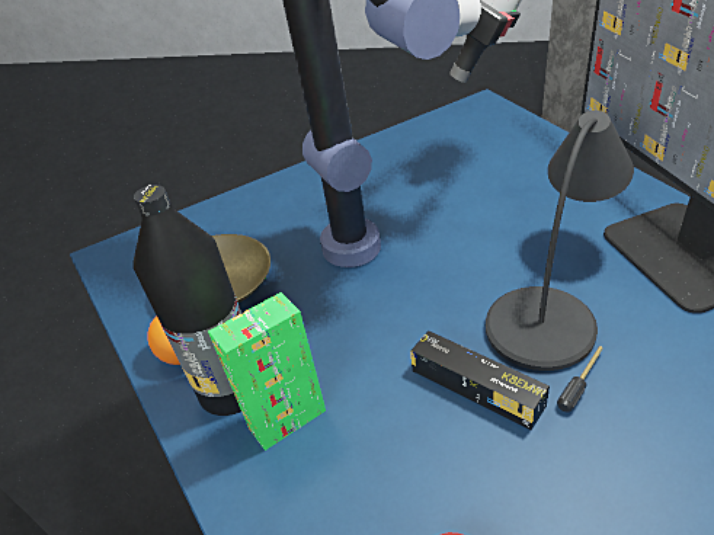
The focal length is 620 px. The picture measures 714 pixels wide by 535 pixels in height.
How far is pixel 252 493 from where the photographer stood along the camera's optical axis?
0.722 m

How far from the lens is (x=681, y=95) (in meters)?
0.840

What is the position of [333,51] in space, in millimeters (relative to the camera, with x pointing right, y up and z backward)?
(-28, 269, -804)

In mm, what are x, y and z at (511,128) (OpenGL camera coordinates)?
(316, 284, -1271)

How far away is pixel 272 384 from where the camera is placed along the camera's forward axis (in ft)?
2.334

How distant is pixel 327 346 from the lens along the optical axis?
0.880 meters

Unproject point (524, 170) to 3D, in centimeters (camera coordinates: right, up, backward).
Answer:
(31.3, 18.0, -115.2)

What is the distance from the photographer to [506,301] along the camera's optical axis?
0.878 meters

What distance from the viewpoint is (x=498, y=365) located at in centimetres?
76.1

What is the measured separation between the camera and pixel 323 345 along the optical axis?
883mm

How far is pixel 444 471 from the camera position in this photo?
2.325ft

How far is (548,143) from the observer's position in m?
1.215

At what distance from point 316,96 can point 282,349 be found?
0.342 meters
